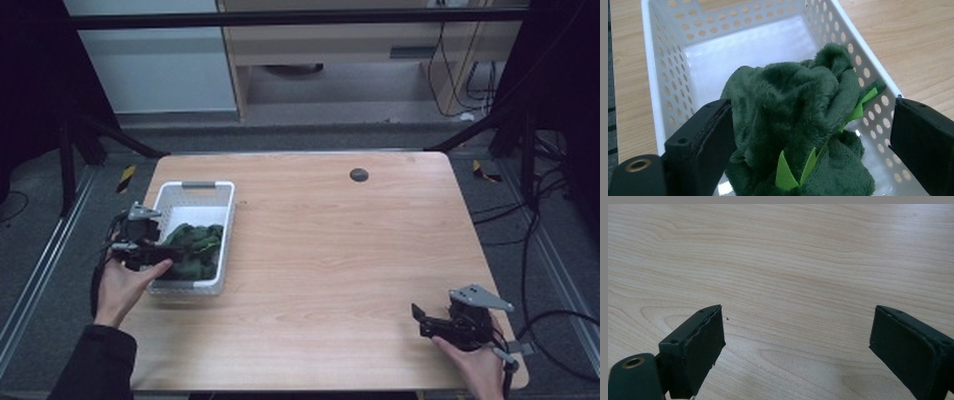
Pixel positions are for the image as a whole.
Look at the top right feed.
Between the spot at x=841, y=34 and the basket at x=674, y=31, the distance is 18.0 cm.
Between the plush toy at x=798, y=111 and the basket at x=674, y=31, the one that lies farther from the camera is the basket.
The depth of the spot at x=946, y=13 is 29.8 cm.
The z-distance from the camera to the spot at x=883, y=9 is 30.3 cm.
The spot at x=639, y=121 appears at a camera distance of 24.1 cm.
